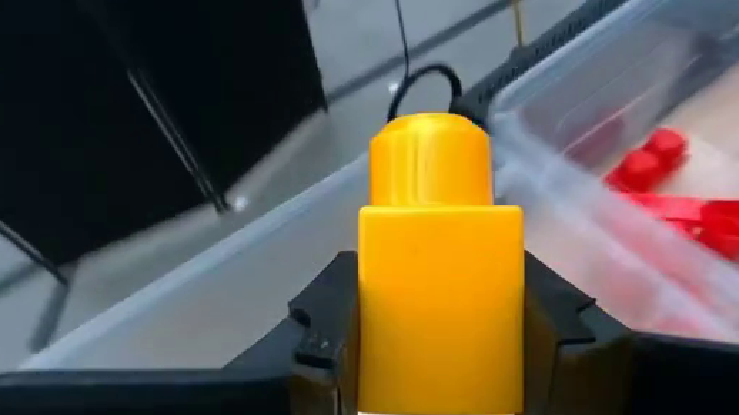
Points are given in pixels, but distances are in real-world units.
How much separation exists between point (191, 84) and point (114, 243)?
0.59 metres

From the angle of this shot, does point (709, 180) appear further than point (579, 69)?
Yes

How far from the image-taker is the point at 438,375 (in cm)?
8.4

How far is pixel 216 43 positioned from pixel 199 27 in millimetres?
62

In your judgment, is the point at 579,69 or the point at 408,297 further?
the point at 579,69

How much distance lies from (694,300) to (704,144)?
29.8 centimetres

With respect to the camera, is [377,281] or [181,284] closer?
[377,281]

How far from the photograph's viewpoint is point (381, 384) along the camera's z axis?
85 mm

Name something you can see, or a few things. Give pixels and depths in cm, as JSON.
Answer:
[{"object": "yellow block", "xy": [440, 285], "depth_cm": 8.5}]

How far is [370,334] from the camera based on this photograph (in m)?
0.09

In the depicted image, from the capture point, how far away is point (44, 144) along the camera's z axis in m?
1.09

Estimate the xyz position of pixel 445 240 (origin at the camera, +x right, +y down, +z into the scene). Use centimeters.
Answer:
(1.4, 0.6, 8.6)

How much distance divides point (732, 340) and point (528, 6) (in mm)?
1917

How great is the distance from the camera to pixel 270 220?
0.22 meters

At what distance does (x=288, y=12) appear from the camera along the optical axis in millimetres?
1299

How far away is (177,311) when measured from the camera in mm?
216

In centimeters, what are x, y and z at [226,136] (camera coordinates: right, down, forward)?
(-42.5, -21.1, 135.6)

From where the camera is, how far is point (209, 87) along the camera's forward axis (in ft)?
4.03
